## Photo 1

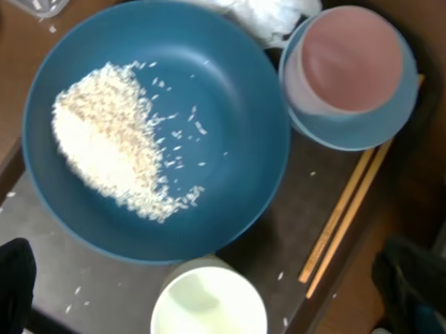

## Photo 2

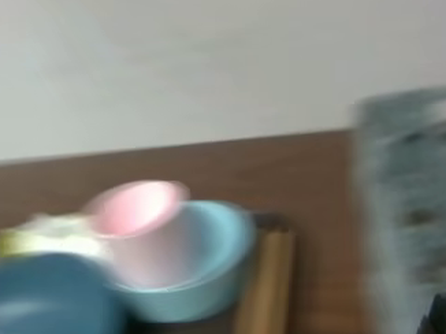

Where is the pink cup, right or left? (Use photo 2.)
left
